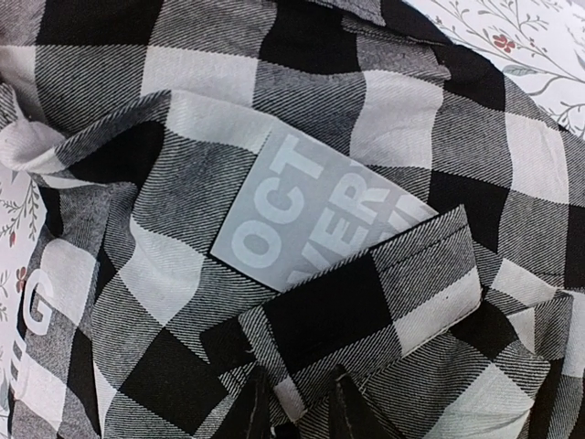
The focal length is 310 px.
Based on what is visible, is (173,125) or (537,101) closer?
(173,125)

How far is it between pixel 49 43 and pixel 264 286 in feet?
0.348

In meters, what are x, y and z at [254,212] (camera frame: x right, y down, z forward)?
(-0.013, -0.002, 0.099)

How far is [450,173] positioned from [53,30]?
15.0cm

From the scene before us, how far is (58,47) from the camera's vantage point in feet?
0.219

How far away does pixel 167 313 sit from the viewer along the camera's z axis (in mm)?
107

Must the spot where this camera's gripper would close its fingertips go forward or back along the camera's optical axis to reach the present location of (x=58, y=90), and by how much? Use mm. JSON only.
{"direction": "back", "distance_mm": 19}

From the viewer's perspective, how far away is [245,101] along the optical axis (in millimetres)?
93

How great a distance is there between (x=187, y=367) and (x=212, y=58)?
0.358ft

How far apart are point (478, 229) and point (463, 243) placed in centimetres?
2.1

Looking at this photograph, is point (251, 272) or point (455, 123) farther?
point (455, 123)

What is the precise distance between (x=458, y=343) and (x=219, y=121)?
10.9 centimetres

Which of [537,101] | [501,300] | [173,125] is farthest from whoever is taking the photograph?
[537,101]

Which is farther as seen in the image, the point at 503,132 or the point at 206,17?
the point at 503,132

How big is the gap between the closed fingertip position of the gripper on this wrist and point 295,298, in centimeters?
2.7

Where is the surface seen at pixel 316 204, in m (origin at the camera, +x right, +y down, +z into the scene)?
(0.007, -0.004, 0.100)

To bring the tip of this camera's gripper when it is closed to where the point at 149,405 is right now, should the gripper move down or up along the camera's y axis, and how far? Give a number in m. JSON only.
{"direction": "down", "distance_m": 0.022}

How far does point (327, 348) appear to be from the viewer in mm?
94

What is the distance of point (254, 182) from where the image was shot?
9.9 centimetres

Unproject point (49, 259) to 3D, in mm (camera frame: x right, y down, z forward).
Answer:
(-123, 21, 123)

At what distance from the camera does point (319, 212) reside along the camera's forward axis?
10.0 cm

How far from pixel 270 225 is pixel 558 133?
151 mm

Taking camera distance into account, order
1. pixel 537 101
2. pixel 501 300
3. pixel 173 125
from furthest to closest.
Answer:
pixel 537 101, pixel 501 300, pixel 173 125

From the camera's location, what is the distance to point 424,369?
3.74 inches

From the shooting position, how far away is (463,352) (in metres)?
0.090

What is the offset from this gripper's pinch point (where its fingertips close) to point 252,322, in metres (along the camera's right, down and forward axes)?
(-0.014, -0.019, 0.000)

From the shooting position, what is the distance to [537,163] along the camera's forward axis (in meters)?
0.113
